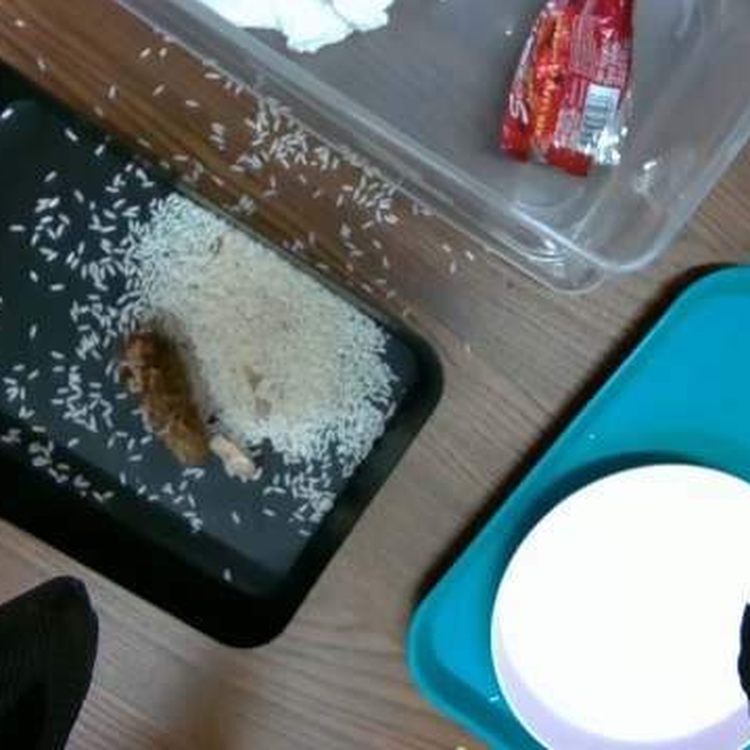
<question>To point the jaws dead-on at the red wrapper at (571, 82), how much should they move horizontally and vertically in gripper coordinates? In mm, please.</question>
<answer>right 70 mm, then up 56 mm</answer>
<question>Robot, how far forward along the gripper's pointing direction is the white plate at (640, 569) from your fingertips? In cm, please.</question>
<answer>approximately 22.9 cm</answer>
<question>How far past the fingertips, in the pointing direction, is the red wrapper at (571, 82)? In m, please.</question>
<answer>approximately 0.279 m</answer>
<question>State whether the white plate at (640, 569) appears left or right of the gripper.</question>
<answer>right</answer>
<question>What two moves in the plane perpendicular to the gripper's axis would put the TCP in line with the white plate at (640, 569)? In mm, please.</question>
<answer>right 123 mm, then down 197 mm</answer>
